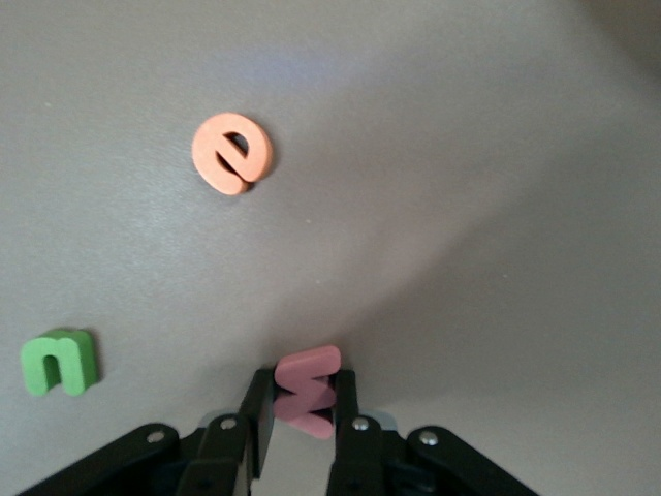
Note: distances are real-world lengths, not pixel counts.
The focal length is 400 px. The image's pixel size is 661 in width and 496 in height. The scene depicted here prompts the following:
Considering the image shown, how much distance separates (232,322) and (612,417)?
0.501 feet

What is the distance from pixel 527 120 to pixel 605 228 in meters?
0.049

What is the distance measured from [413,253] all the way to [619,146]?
0.260 feet

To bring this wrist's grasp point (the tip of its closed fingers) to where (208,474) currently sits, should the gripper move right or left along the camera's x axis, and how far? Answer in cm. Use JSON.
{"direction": "left", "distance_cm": 1.8}

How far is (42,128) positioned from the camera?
14.2 centimetres

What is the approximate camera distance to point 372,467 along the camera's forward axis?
0.306ft

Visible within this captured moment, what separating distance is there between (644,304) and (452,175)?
8.7 centimetres

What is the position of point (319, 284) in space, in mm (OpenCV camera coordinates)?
(-5, 13, 149)

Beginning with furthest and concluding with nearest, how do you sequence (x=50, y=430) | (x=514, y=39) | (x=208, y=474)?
1. (x=50, y=430)
2. (x=514, y=39)
3. (x=208, y=474)

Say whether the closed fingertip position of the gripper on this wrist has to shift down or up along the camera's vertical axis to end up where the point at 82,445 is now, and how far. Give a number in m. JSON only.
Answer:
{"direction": "down", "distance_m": 0.022}

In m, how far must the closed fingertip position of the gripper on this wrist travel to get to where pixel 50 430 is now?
0.108

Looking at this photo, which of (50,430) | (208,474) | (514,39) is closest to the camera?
(208,474)

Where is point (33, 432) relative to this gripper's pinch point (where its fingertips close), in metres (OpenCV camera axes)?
(-0.114, 0.016, 0.001)

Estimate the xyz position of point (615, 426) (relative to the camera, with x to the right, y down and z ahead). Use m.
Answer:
(0.111, 0.069, 0.156)

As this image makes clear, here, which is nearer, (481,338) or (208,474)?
(208,474)

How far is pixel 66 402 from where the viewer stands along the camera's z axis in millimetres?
162

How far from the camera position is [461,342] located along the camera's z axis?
15.1 cm

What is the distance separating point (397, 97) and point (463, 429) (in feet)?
0.423

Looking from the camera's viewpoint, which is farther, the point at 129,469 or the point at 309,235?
the point at 309,235

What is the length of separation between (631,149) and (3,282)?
0.236 meters

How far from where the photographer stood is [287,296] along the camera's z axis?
0.493 feet

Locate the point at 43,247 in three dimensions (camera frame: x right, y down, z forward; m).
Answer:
(-0.110, -0.001, 0.150)

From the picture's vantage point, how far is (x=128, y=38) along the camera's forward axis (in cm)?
13.5

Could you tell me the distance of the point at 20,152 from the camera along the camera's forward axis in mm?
144

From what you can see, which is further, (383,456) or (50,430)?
(50,430)

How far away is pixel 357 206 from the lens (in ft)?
0.470

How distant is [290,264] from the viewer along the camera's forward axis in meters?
0.148
